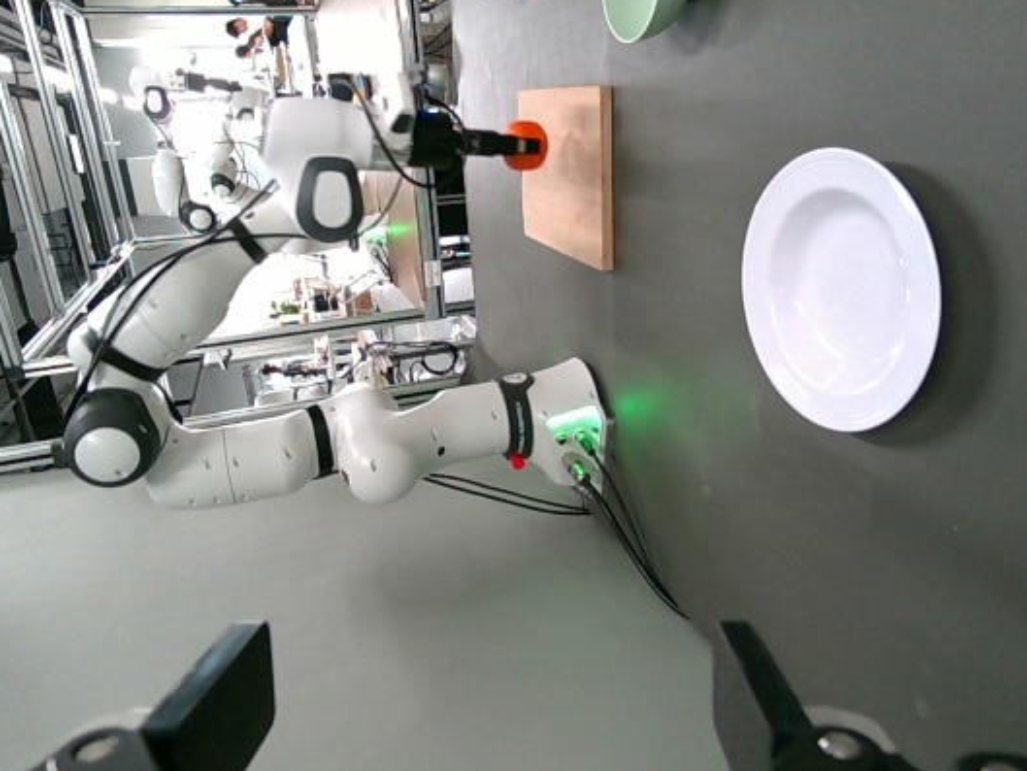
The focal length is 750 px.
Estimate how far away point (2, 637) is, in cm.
100.3
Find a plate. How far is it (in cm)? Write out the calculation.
Pixel: (839, 257)
Opposite edges: (841, 150), (841, 430)
Size in the image = 430 − 150 = 280 px
Actual size ≈ 21.3 cm
Depth = focal length × actual size ÷ size in the image = 750 × 21.3 ÷ 280 = 57.1 cm
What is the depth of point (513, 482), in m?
1.324
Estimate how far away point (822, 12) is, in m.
0.586
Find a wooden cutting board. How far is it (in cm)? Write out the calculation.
Pixel: (567, 193)
Opposite edges: (564, 88), (570, 255)
Size in the image = √((570 − 564)² + (255 − 88)²) = 167 px
Actual size ≈ 23.4 cm
Depth = focal length × actual size ÷ size in the image = 750 × 23.4 ÷ 167 = 105.1 cm
